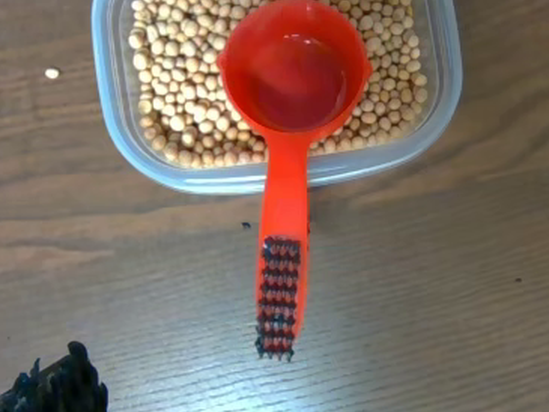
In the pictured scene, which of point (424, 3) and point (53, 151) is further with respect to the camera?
point (53, 151)

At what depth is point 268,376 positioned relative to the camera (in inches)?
11.32

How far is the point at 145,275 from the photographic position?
0.959 ft

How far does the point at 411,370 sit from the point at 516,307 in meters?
0.073

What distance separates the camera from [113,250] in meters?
0.294

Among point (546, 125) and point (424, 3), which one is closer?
point (424, 3)

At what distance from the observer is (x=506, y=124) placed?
278 millimetres

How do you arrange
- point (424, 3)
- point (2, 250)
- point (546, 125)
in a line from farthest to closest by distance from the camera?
point (2, 250), point (546, 125), point (424, 3)

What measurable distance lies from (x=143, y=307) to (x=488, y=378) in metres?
0.207

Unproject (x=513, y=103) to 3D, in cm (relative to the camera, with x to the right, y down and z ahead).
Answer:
(14.3, -6.2, 27.8)

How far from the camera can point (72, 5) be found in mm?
295

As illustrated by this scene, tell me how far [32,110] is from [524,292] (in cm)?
30.8

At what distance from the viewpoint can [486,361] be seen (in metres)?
0.279

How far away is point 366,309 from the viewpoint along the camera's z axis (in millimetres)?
284

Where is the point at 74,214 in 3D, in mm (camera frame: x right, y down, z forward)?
(-114, 5, 295)

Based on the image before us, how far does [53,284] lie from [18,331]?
0.033m

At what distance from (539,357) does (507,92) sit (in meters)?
0.160

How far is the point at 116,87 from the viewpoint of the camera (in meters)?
0.222

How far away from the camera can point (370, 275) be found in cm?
28.4

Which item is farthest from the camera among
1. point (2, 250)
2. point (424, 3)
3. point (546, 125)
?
point (2, 250)

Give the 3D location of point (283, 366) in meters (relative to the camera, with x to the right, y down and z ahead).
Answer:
(0.006, 0.094, 0.287)

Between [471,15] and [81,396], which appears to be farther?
[471,15]

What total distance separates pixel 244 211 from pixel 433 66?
0.434 ft
